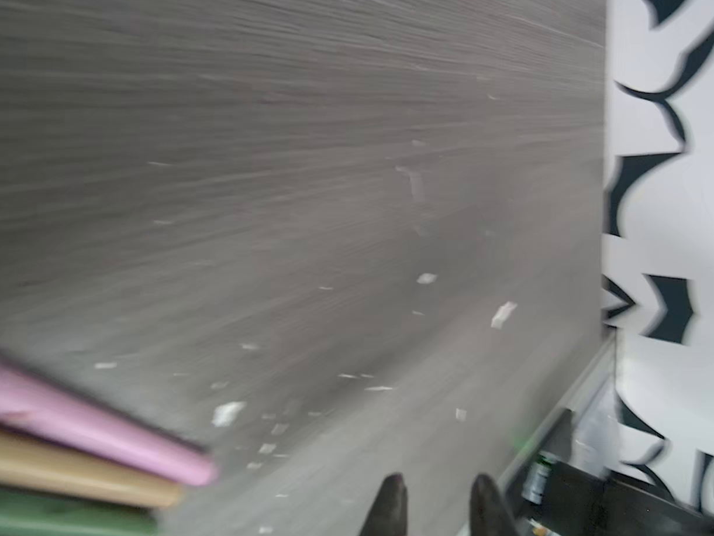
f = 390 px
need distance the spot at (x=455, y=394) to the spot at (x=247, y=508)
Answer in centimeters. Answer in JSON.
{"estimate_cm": 16.1}
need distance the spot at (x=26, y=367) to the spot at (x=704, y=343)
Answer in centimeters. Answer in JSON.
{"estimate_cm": 68.3}
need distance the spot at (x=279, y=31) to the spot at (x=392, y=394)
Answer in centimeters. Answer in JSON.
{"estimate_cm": 19.2}
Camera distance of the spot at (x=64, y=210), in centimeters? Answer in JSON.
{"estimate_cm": 14.7}
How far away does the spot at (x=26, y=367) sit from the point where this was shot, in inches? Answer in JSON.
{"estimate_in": 5.8}
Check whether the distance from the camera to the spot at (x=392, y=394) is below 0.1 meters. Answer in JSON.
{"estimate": false}
